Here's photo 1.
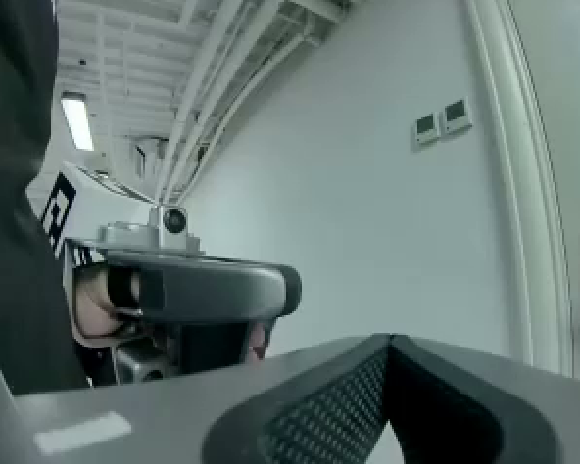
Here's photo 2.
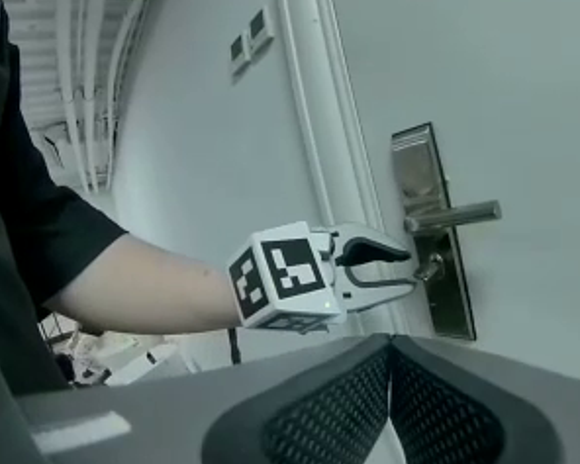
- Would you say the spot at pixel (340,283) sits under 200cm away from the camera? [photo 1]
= Yep.
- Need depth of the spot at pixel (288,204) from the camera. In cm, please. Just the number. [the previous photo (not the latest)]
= 163.0
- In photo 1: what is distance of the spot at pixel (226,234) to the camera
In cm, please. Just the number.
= 279.6
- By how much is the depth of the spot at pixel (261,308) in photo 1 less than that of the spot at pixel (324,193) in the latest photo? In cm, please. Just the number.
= 39.2
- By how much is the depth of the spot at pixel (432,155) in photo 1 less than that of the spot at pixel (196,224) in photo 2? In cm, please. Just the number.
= 49.3
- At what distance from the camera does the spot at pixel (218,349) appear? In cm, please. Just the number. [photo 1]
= 19.0
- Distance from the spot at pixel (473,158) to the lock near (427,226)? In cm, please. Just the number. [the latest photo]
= 10.8
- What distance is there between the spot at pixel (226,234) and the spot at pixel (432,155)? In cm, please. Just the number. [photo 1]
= 225.9
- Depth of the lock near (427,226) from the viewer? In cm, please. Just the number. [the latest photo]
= 35.0
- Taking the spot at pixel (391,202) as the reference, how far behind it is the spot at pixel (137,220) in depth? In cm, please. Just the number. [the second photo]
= 238.8
